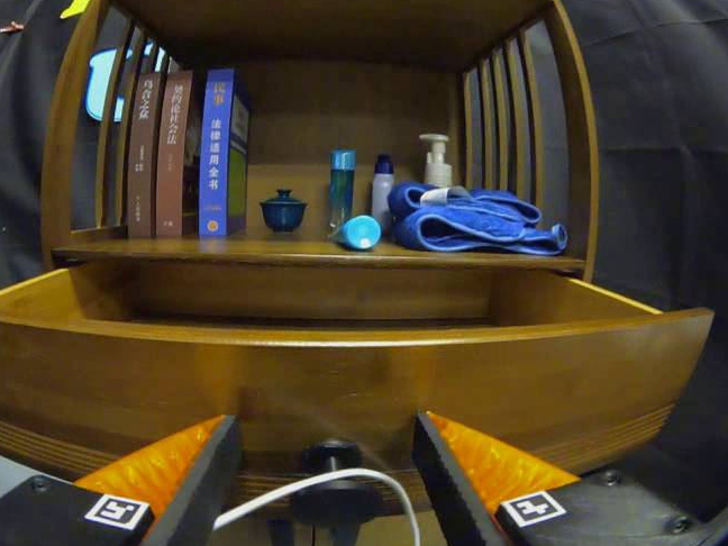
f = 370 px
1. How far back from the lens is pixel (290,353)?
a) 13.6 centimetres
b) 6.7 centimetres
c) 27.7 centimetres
a) 13.6 centimetres
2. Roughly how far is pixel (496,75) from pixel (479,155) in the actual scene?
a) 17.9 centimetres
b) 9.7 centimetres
a) 17.9 centimetres
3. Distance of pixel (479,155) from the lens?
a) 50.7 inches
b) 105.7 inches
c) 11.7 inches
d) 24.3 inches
d) 24.3 inches
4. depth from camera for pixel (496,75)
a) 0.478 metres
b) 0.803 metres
a) 0.478 metres
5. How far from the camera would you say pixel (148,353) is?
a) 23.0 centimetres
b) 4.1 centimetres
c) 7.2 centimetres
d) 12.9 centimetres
d) 12.9 centimetres
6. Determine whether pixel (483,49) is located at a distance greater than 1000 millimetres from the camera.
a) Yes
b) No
b) No
